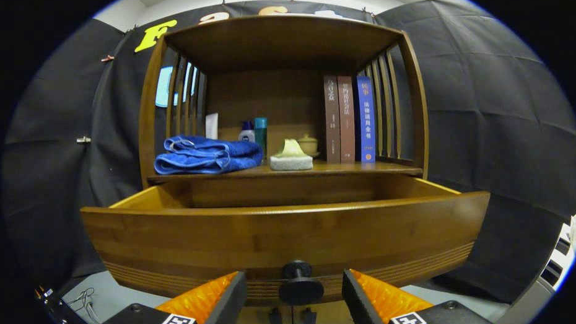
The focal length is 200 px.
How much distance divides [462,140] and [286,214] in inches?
36.23

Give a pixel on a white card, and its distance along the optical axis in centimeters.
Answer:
(212,126), 57.4 centimeters

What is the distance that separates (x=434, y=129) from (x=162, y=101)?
137.5 centimetres

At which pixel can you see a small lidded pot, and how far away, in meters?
(308, 144), 0.571 meters

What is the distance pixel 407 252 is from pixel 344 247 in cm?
7.8

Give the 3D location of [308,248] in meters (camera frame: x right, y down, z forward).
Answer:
(0.017, 0.082, 0.155)

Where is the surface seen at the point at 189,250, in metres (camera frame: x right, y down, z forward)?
(-0.091, 0.087, 0.150)

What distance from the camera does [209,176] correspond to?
0.319 meters

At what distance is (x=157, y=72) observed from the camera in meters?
0.319

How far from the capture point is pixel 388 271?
0.161m

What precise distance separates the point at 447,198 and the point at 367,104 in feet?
1.274

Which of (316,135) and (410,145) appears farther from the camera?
(410,145)

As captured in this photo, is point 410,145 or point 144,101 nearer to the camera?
point 144,101

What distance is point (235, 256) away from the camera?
0.152 m

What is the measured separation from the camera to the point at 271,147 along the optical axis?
66.6 cm

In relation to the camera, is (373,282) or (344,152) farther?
(344,152)

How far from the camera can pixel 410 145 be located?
0.911 m

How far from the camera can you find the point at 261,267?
154 millimetres

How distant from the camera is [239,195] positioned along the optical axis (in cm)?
47.4
